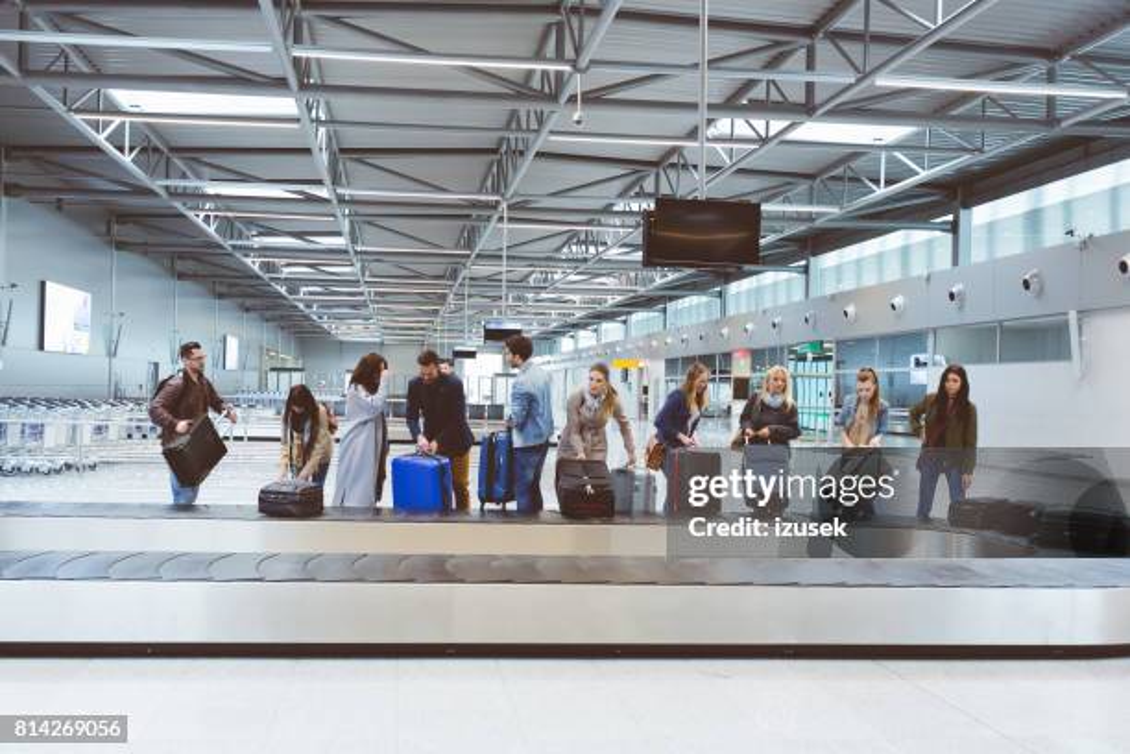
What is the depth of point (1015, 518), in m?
6.297
